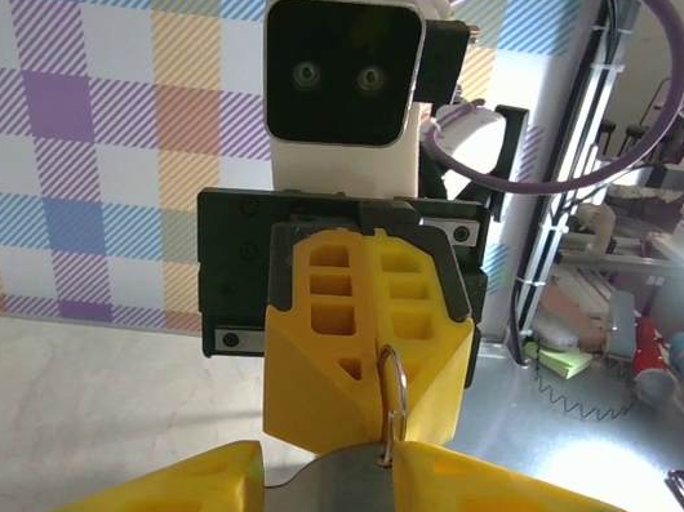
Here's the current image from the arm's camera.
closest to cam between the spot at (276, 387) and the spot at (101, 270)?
the spot at (276, 387)
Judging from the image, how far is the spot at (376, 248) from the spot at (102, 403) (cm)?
57.3 cm
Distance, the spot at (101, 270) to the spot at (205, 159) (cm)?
25.7 cm
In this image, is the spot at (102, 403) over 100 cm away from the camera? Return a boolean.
false
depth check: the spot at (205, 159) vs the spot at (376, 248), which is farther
the spot at (205, 159)
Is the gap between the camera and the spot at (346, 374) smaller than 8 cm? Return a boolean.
false
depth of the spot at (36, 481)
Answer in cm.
48.5 cm
